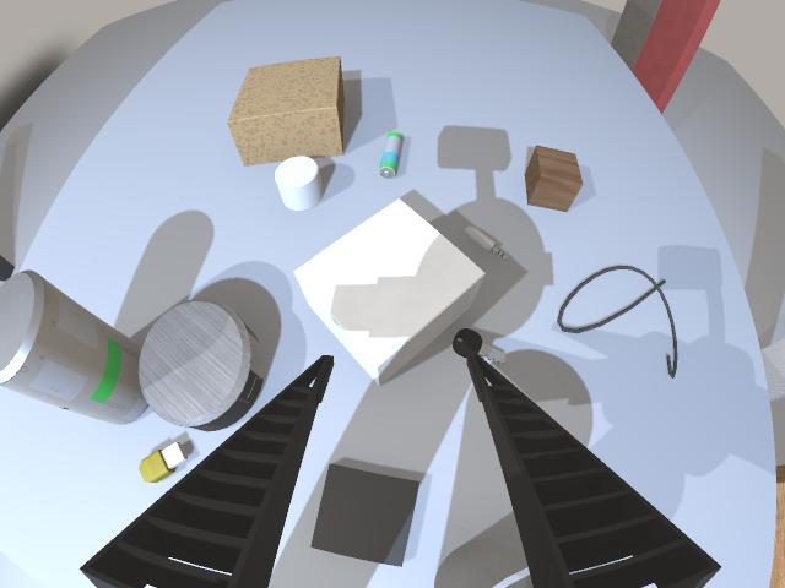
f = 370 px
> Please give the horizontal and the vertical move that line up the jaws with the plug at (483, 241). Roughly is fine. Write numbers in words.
six centimetres to the right, three centimetres up
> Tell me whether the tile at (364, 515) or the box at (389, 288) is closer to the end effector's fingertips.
the box
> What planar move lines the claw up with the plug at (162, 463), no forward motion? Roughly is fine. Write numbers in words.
fifteen centimetres to the left, nine centimetres down
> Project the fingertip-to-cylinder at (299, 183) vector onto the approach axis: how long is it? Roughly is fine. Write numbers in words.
fourteen centimetres
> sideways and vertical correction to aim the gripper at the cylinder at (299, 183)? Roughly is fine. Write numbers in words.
eight centimetres to the left, seven centimetres up
